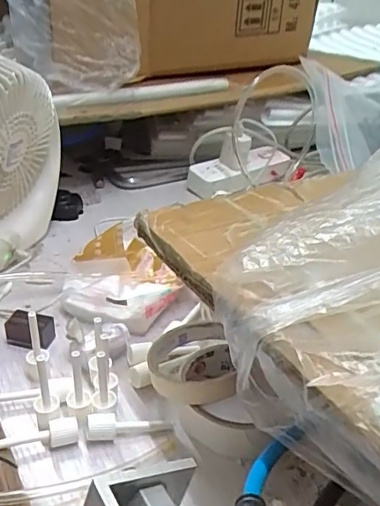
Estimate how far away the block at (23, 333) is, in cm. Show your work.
Endpoints: (4, 328), (55, 328)
Real size ≈ 4.6 cm
Size in pixels = 55 - 4 = 51 px
Focal length ≈ 530 px
Distance = focal length × real size / size in pixels = 530 × 4.6 / 51 = 47.8 cm
